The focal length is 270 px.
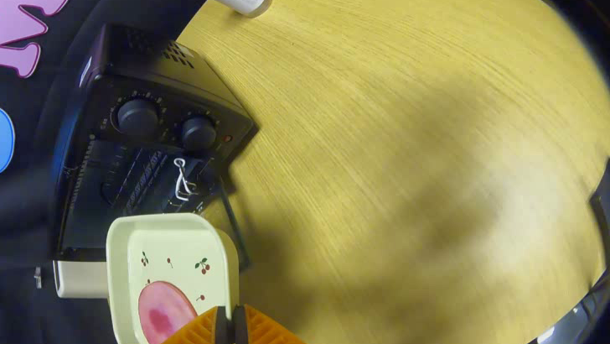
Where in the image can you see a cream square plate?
[171,257]

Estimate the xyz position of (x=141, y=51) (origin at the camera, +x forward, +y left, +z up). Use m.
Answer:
(0.234, 0.164, 0.159)

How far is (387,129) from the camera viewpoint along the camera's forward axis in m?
0.221

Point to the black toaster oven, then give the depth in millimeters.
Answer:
(141,138), 212 millimeters

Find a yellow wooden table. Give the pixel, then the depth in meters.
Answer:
(422, 138), 0.201 meters

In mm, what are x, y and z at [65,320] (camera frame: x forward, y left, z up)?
(484, 712, -530)

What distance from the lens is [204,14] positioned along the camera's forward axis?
49.6cm

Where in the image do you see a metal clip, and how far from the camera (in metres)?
(182, 184), 0.267 metres

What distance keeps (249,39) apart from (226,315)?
16.00 inches

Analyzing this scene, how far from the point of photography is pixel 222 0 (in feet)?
1.032

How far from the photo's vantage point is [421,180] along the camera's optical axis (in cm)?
19.5

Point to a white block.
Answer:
(79, 279)

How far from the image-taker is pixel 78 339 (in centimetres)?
46.2

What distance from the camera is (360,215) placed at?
0.734 feet

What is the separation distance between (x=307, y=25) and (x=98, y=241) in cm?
46.1

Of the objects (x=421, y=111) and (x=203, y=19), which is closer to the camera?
(x=421, y=111)

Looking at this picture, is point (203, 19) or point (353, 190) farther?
point (203, 19)

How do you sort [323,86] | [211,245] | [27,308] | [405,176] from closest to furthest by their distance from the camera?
[211,245] → [405,176] → [323,86] → [27,308]

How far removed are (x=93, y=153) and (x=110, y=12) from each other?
589 millimetres

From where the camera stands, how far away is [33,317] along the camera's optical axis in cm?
41.0

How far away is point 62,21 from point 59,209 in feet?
1.982

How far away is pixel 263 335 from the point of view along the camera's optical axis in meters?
0.102
